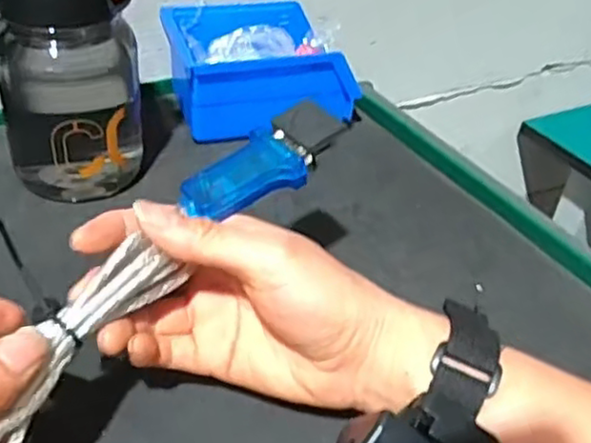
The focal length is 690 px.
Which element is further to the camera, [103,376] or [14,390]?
[103,376]

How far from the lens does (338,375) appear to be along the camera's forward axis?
0.299 metres

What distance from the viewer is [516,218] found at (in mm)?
475

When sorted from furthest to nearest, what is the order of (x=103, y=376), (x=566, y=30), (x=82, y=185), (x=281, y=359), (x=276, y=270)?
(x=566, y=30) → (x=82, y=185) → (x=103, y=376) → (x=281, y=359) → (x=276, y=270)

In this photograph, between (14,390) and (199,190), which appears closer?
(14,390)

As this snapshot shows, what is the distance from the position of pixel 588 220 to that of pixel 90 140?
678 mm

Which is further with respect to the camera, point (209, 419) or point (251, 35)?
point (251, 35)

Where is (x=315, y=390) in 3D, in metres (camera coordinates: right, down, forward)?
(0.009, 0.074, 0.305)

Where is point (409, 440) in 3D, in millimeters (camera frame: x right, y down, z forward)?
(43, 82, 259)

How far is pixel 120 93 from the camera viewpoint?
1.419 feet

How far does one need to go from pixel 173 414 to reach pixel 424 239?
205mm

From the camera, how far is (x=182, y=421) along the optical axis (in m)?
0.331

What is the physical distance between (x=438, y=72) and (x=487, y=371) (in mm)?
593

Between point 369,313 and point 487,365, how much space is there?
0.172 ft

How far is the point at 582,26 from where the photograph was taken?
2.834ft

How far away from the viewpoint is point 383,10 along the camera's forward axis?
0.784 metres

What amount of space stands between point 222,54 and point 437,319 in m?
0.313

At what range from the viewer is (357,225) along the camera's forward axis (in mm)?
469

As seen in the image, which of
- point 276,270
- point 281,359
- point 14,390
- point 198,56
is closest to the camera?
point 14,390

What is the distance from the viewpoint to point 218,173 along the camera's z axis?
0.326 metres

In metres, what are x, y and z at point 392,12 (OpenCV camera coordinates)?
(0.109, -0.235, 0.785)

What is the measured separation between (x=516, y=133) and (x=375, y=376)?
2.299 ft

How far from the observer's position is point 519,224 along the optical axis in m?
0.472
